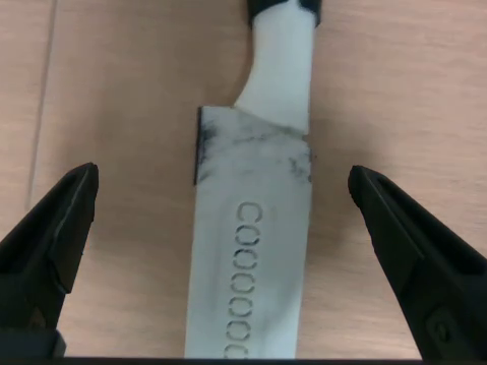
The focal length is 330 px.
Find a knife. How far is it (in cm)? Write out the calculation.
Pixel: (254, 166)
Opposite edges: (196, 175), (311, 182)
Apparent size = sqrt((311 - 196)^2 + (182 - 175)^2) = 115 px
Actual size ≈ 4.5 cm
Depth = focal length * actual size / apparent size = 330 * 4.5 / 115 = 12.9 cm
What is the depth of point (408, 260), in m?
0.09
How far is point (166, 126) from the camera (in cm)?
14.5
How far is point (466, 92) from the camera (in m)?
0.15
